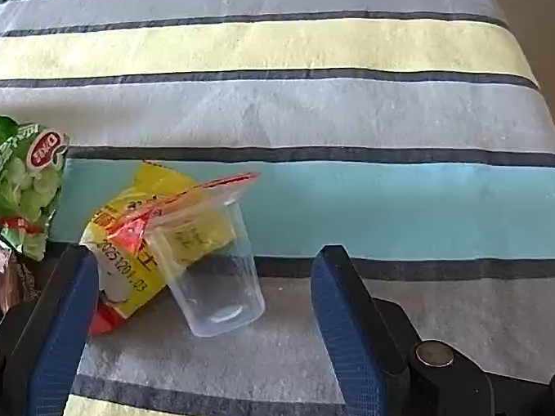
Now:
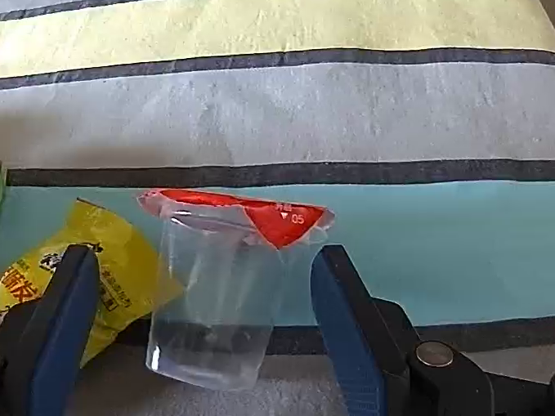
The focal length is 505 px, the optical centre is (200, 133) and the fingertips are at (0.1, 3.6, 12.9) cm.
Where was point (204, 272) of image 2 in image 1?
[249, 222]
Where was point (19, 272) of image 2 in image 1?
[109, 215]
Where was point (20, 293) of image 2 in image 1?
[116, 230]
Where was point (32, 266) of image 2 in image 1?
[121, 210]
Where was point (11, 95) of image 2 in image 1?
[80, 91]
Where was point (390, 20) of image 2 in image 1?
[393, 49]
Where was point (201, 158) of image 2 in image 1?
[246, 142]
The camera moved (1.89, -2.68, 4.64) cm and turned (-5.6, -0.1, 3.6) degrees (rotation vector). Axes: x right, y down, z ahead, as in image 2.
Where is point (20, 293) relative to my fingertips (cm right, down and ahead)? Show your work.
Same point in image 1: (116, 230)
Lens distortion: too large to triangulate
Depth by eye ≈ 12.5 cm
Right of the camera ≈ -4.8 cm
Down from the camera ≈ 4.3 cm
Offset = (right, down, depth) - fingertips = (-4.8, 4.3, 12.5) - (0.1, 3.6, 12.9) = (-4.9, 0.7, -0.4) cm
Between the fingers? maybe
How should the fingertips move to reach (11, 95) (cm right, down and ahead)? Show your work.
Same point in image 1: (80, 91)
Lens distortion: too large to triangulate
Depth by eye ≈ 21.3 cm
Right of the camera ≈ -8.4 cm
Down from the camera ≈ -1.7 cm
Offset = (right, down, depth) - fingertips = (-8.4, -1.7, 21.3) - (0.1, 3.6, 12.9) = (-8.5, -5.3, 8.4) cm
Between the fingers? no
